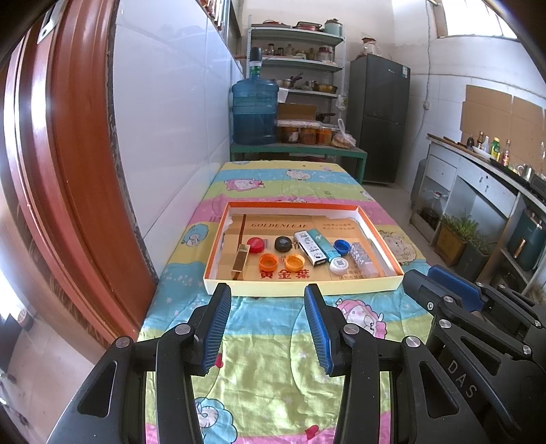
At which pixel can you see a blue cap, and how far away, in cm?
(341, 247), 37.1 cm

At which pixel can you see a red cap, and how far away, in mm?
(256,244), 357 mm

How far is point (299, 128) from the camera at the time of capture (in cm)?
112.0

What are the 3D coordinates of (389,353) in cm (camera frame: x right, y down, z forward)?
(4.7, 4.7, 6.3)

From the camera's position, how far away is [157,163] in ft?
0.96

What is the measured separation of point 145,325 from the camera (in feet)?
0.76

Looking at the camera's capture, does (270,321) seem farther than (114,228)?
Yes

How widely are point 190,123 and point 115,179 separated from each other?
309 mm

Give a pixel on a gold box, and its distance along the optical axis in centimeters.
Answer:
[240,261], 31.7 centimeters

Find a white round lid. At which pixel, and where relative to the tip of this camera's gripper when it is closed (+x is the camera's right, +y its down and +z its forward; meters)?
(339,265), offset (0.112, 0.016, 0.190)

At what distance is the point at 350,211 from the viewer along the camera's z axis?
18.17 inches

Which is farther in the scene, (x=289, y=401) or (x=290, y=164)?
(x=290, y=164)

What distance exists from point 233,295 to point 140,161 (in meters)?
0.23

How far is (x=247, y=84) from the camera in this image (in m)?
0.92

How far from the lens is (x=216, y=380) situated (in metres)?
0.18

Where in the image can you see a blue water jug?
(254, 113)

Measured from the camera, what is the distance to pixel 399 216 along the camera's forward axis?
157.7cm

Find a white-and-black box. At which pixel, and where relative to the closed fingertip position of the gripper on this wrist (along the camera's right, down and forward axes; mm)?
(310, 248), offset (71, -11, 225)

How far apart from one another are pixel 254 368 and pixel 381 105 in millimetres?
2364

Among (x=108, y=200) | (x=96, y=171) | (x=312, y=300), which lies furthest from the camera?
(x=108, y=200)

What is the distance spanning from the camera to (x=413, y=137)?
5.867ft

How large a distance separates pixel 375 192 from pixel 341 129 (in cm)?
111.7

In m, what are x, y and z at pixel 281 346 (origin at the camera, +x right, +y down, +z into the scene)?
(0.015, 0.134, 0.226)
